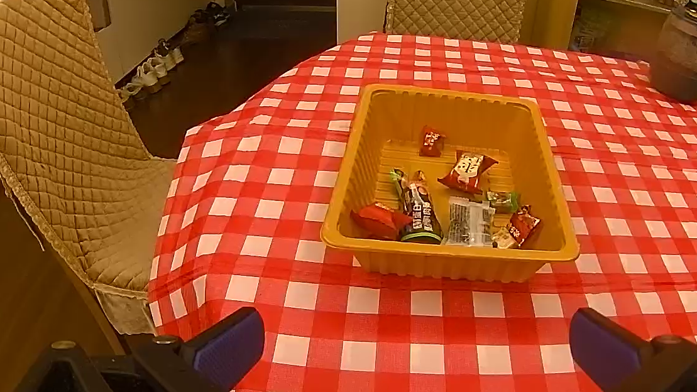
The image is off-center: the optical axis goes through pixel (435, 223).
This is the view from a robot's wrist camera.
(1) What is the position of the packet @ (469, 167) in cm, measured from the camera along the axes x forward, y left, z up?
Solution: [52.0, -5.9, 3.3]
